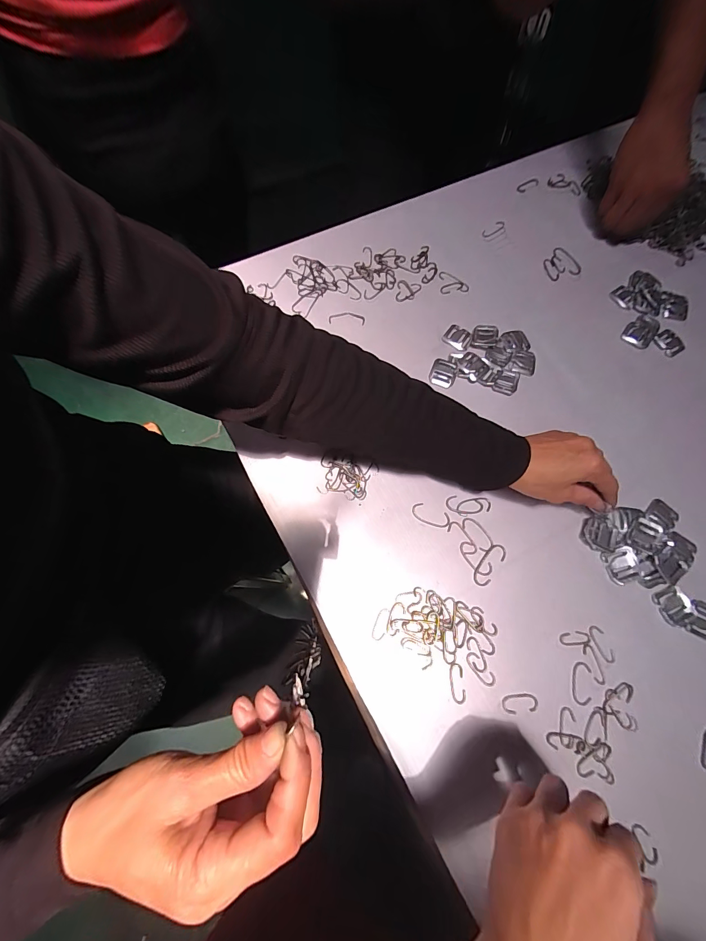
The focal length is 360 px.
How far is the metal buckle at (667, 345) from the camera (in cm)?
47.0
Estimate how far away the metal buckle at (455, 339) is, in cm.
45.7
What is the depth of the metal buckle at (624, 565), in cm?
37.2
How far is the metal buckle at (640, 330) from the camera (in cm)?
47.2
